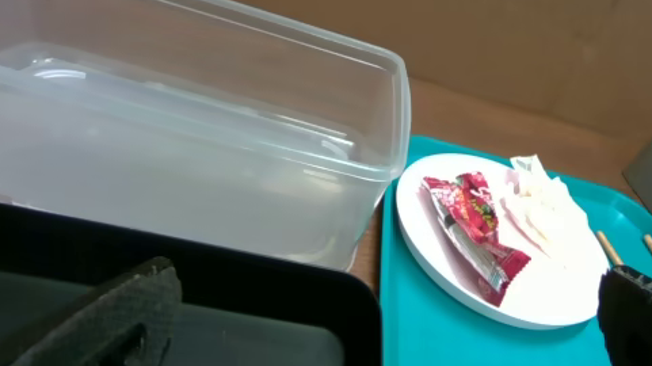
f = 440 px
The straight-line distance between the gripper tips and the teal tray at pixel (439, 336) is 0.21 meters.
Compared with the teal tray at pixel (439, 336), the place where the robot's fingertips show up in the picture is higher.
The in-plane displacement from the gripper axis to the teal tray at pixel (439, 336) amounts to 0.03 meters right and 0.17 meters down.
